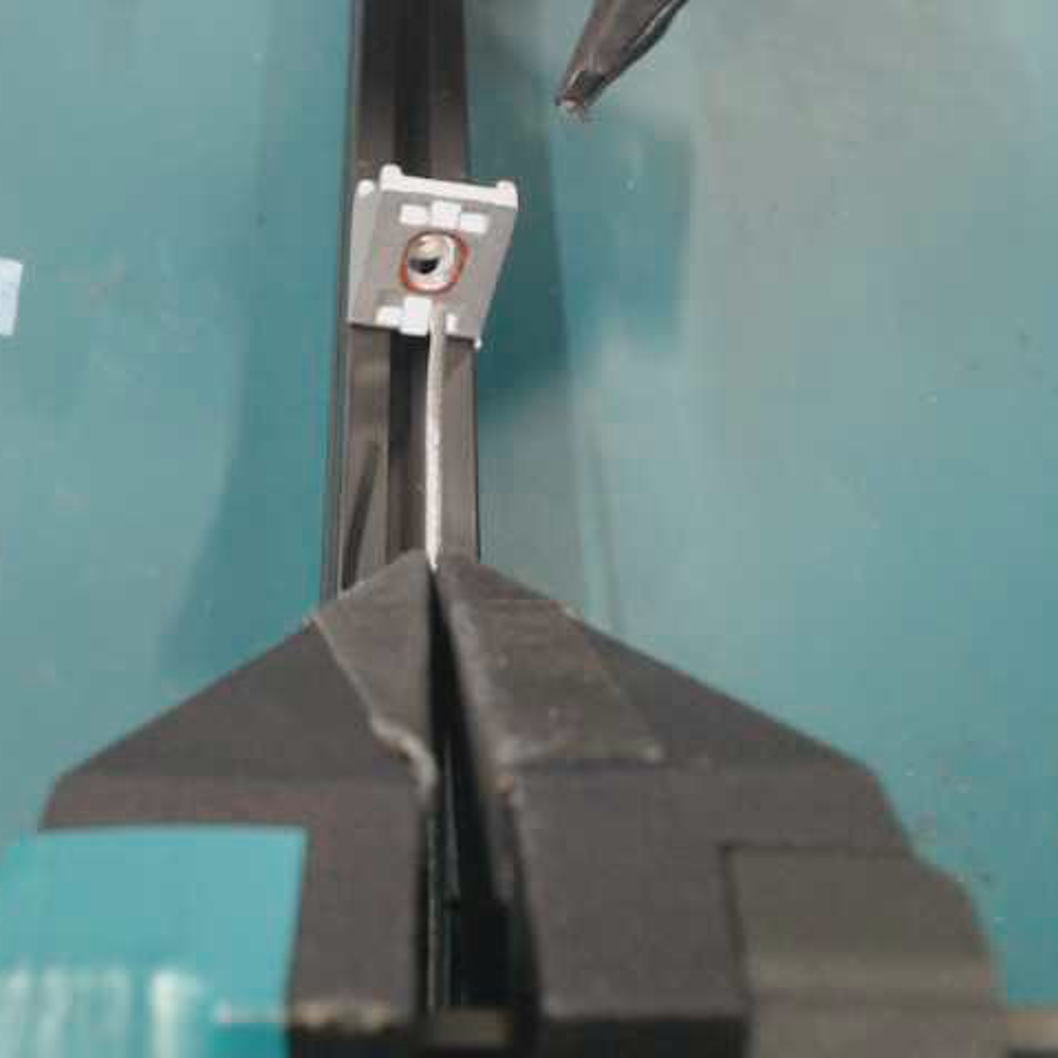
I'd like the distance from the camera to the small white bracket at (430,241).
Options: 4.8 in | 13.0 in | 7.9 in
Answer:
7.9 in
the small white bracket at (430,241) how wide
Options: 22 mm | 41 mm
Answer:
22 mm
